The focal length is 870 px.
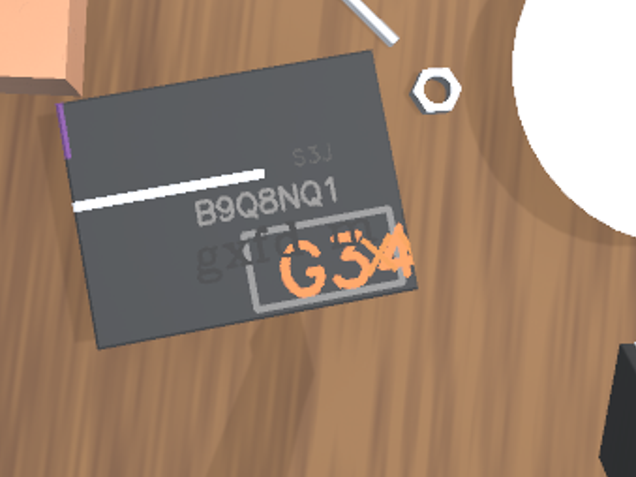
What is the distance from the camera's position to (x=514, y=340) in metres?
0.27

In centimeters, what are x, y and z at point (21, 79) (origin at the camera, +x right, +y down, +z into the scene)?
(-8.1, -4.3, 23.0)

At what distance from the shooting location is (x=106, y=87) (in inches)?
10.07

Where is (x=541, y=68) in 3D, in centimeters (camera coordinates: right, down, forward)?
(6.6, -5.1, 26.0)

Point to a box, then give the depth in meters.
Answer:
[235,198], 0.228 meters

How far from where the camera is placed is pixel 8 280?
0.25m

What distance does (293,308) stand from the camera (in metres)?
0.23

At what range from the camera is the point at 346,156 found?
0.759 ft

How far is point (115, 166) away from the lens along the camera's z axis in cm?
22.5

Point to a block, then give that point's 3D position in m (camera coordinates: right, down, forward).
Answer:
(19, 17), at (-0.080, -0.059, 0.226)

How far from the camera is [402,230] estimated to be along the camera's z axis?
23.3 centimetres

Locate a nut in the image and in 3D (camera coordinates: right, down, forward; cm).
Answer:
(449, 87), at (4.0, -4.6, 26.2)

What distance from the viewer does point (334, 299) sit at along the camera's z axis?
0.757 ft
